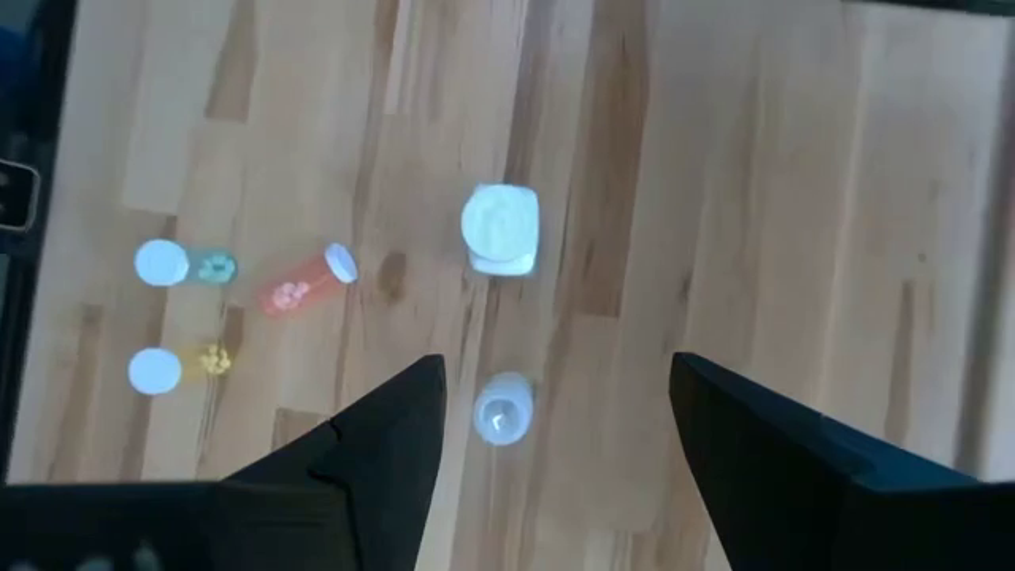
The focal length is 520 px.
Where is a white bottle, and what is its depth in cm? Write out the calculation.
Location: (505, 406)
Edges: (474, 409), (533, 409)
Span in pixels = 533 - 474 = 59 px
True span ≈ 3.3 cm
Distance = focal length × true span / span in pixels = 520 × 3.3 / 59 = 29.1 cm
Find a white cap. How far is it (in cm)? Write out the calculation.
Location: (156, 370)
Edges: (155, 348), (155, 394)
Span in pixels = 394 - 348 = 46 px
True span ≈ 2.8 cm
Distance = focal length × true span / span in pixels = 520 × 2.8 / 46 = 31.7 cm
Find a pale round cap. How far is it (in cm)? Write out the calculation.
Location: (340, 260)
Edges: (332, 244), (350, 281)
Span in pixels = √((350 - 332)² + (281 - 244)²) = 41 px
True span ≈ 2.6 cm
Distance = focal length × true span / span in pixels = 520 × 2.6 / 41 = 33.0 cm
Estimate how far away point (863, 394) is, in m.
0.336
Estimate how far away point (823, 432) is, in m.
0.070
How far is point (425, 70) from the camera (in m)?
0.347
